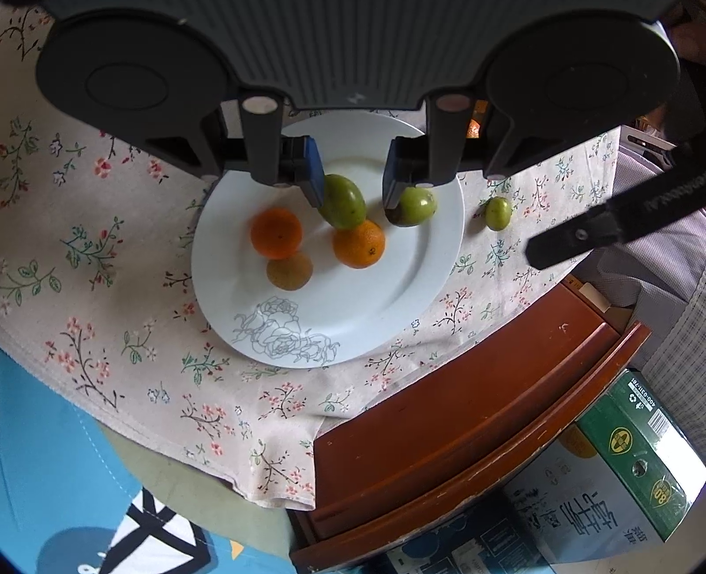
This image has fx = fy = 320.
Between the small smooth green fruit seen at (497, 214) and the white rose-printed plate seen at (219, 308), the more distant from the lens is the small smooth green fruit.
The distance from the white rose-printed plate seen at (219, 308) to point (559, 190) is 363 mm.
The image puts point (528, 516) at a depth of 374 mm.
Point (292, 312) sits 247 mm from the camera.
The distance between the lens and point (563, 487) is 289 mm.
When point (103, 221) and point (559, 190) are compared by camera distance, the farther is point (559, 190).
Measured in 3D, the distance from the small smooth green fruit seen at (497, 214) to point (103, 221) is 299 mm.
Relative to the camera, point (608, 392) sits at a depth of 270 mm.
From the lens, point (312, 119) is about 164 mm away.
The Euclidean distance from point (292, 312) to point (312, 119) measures 143 mm.
